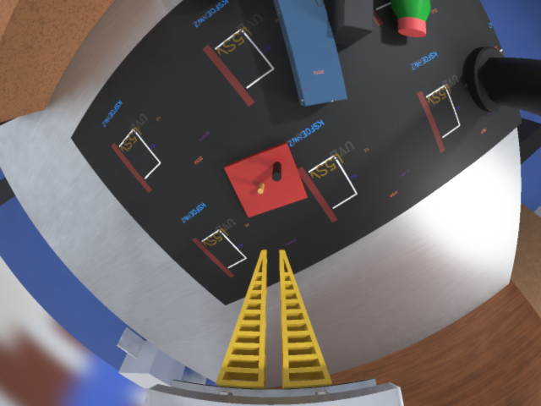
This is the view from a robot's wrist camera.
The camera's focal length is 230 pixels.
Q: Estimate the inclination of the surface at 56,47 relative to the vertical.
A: 0 degrees
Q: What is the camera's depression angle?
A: 64 degrees
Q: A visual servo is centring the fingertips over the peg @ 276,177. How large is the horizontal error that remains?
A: 0.018 m
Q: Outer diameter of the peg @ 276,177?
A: 0.009 m
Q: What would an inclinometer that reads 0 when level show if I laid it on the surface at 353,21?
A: 1 degree
